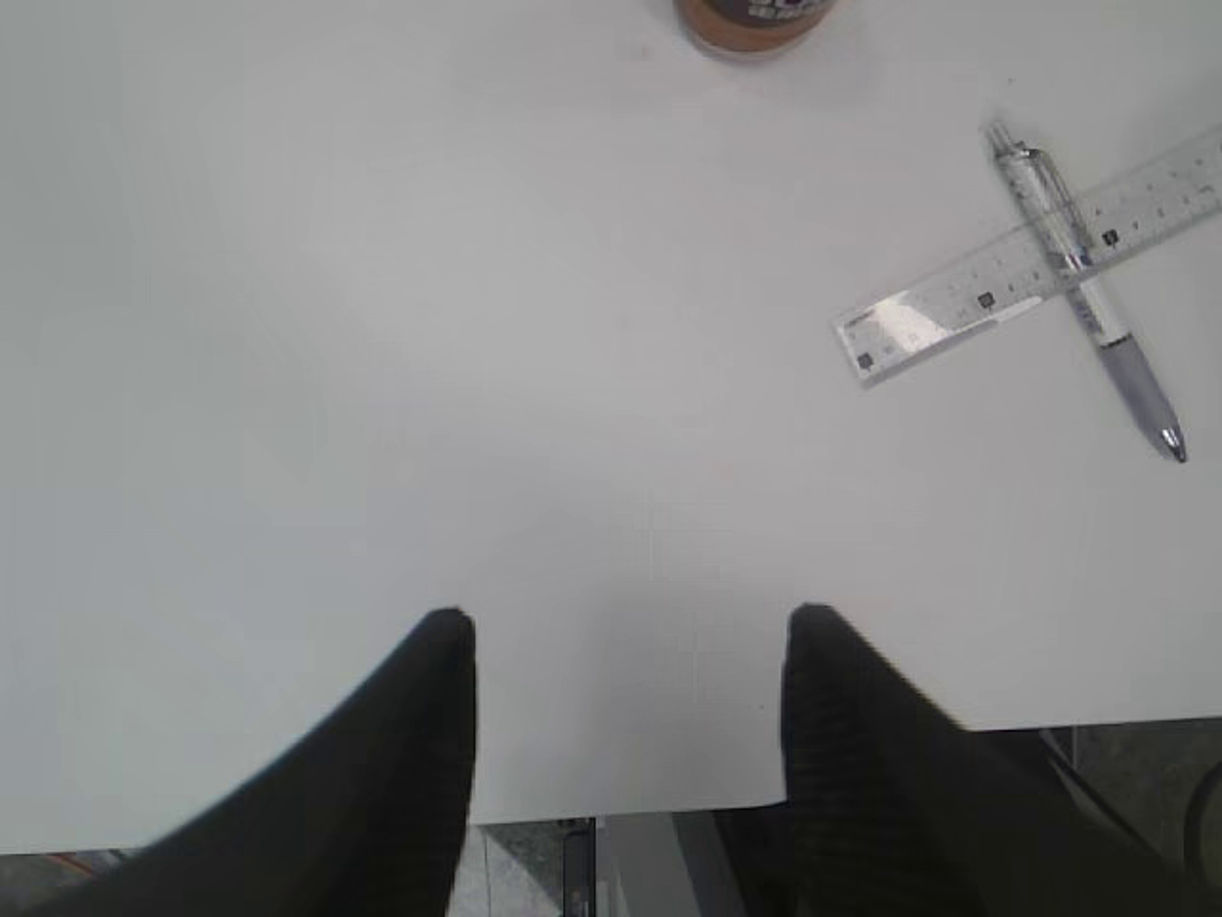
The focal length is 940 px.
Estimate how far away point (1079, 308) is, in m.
0.360
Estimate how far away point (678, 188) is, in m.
0.350
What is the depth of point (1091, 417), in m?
0.366
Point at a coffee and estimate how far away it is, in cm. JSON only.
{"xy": [745, 27], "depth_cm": 31.3}
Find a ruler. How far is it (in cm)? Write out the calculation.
Pixel: (1148, 205)
Edge pixels: (1025, 225), (1059, 291)
Apparent span = sqrt((1059 - 1025)^2 + (291 - 225)^2) = 74 px
Actual span ≈ 2.8 cm
Distance = focal length * actual span / apparent span = 940 * 2.8 / 74 = 35.6 cm
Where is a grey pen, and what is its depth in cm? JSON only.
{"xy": [1028, 170], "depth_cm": 35.2}
